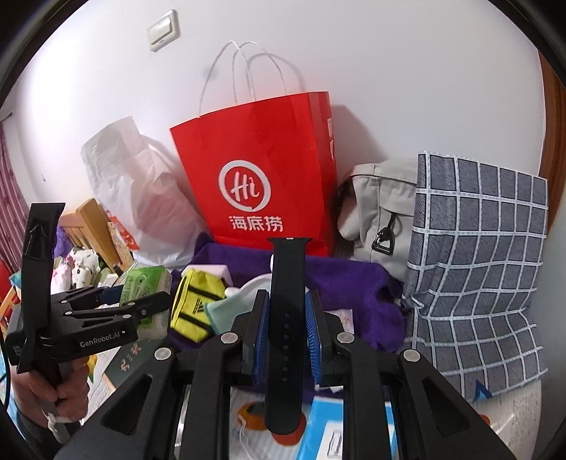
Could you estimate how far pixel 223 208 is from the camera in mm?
352

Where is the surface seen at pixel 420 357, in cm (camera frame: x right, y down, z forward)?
(4.8, 4.2, 6.0)

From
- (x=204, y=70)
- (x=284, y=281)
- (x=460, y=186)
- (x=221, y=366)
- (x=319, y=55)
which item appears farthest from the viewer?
(x=204, y=70)

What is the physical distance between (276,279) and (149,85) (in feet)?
1.794

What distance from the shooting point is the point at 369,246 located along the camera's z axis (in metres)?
0.311

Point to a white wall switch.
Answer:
(162, 31)

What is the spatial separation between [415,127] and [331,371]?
1.235 feet

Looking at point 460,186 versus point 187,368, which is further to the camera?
point 460,186

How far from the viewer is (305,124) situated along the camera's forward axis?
23.1 centimetres

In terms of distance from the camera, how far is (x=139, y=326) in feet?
0.527

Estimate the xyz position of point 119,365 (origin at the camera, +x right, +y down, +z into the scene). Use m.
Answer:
(-0.232, 0.172, 0.196)

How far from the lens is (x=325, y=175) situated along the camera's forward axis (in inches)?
11.34

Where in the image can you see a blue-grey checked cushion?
[477,255]

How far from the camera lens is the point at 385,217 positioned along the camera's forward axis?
0.926 feet

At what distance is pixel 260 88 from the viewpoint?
0.313m

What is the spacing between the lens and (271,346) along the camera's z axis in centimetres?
10.2

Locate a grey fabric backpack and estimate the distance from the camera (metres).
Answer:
(378, 219), 0.292 metres

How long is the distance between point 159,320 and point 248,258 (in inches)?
8.76

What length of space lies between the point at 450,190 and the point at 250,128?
0.249 metres

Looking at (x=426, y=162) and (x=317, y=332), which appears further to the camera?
(x=426, y=162)
